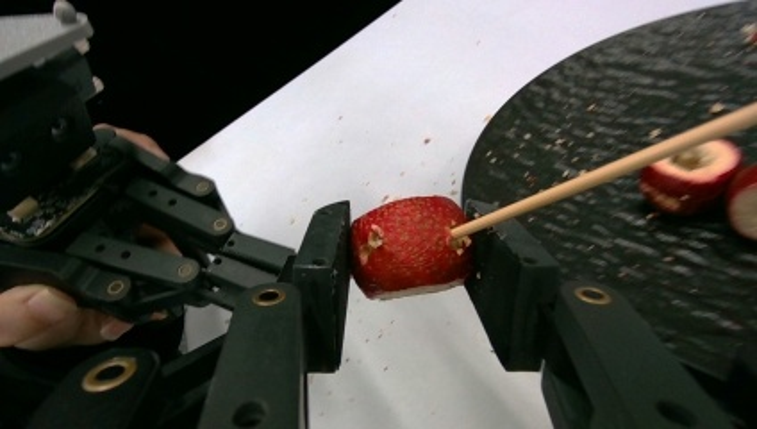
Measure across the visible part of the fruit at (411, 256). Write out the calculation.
True size ≈ 2.2 cm
Opposite edges: (402, 198), (417, 294)
Size in pixels = √((417 - 402)² + (294 - 198)²) = 97 px
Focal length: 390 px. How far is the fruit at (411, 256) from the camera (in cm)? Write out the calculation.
Depth = focal length · true size / size in pixels = 390 · 2.2 / 97 = 8.8 cm
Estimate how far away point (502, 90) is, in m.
0.270
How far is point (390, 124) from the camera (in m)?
0.308
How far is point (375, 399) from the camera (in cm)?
16.9
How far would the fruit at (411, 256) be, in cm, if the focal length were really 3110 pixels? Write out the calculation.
Depth = focal length · true size / size in pixels = 3110 · 2.2 / 97 = 70.5 cm
